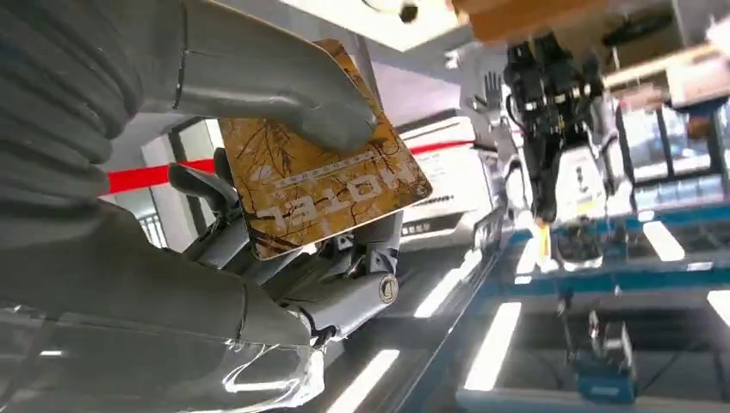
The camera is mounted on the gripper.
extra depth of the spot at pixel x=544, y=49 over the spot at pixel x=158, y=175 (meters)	0.9
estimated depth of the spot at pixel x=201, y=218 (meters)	3.7
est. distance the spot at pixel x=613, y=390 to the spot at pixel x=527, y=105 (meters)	1.6
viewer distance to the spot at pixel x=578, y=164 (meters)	1.8
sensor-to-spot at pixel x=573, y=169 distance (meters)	1.8
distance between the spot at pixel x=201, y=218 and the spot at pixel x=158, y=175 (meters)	2.9
